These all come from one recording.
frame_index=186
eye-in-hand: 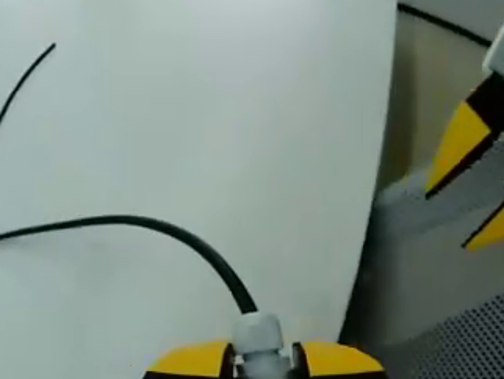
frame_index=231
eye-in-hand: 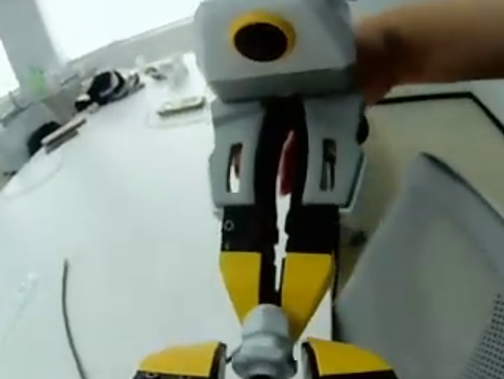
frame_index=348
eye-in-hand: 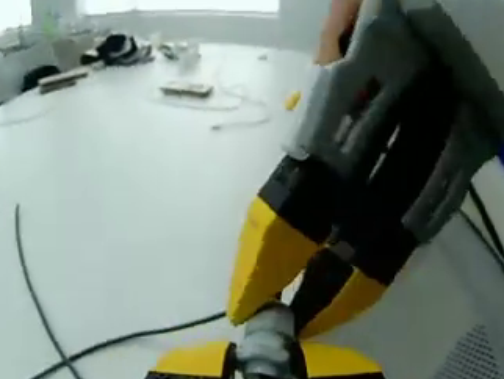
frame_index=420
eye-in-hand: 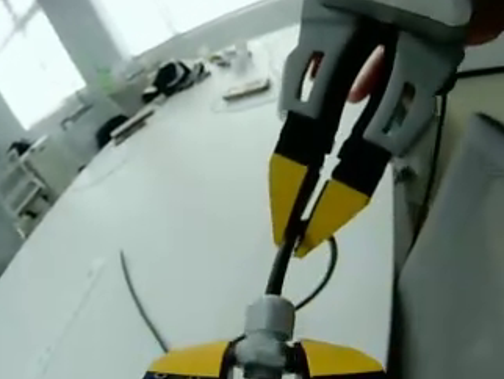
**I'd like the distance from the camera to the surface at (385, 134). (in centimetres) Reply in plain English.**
Estimated at 13.9 centimetres.

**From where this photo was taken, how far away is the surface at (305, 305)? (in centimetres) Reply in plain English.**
Looks like 38.5 centimetres.

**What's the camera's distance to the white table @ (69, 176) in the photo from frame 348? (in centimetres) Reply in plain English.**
60.6 centimetres, roughly.

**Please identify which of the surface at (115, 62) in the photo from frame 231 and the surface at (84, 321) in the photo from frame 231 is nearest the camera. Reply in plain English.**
The surface at (84, 321) in the photo from frame 231 is in front.

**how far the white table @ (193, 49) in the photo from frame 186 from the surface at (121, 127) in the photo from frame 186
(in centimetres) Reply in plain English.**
Roughly 14.0 centimetres in a straight line.

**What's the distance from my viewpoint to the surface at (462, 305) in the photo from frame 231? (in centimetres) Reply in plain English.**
Looks like 18.6 centimetres.

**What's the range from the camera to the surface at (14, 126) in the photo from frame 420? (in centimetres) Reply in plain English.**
That's 330.7 centimetres.

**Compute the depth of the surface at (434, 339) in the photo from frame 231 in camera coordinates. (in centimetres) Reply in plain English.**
Maybe 20.8 centimetres.

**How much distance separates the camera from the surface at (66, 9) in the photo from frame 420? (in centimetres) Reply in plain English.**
Approximately 225.6 centimetres.

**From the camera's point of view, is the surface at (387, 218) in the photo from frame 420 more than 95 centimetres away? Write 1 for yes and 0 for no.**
0

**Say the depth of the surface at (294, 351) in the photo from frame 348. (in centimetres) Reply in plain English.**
Close to 10.7 centimetres.

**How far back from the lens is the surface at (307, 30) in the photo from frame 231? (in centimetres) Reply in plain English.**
About 12.3 centimetres from the camera.

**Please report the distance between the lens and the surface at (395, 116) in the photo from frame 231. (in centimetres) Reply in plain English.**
Somewhere near 220.2 centimetres.

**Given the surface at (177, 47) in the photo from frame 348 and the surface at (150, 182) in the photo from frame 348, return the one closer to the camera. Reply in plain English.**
The surface at (150, 182) in the photo from frame 348 is nearer.

